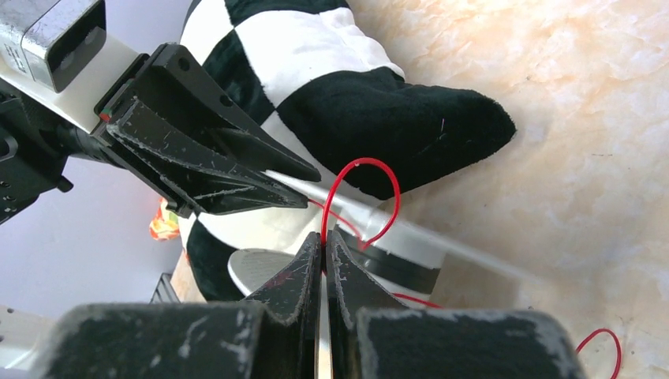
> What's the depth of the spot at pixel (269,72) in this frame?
From the lens, the spot at pixel (269,72) is about 32.6 cm away.
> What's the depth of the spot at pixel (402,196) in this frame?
From the lens, the spot at pixel (402,196) is about 38.1 cm away.
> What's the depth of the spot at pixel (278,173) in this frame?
From the lens, the spot at pixel (278,173) is about 22.9 cm away.
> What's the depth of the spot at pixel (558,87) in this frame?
From the lens, the spot at pixel (558,87) is about 29.3 cm away.
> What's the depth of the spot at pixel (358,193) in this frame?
From the lens, the spot at pixel (358,193) is about 31.4 cm away.
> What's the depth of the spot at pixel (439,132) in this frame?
From the lens, the spot at pixel (439,132) is about 26.5 cm away.
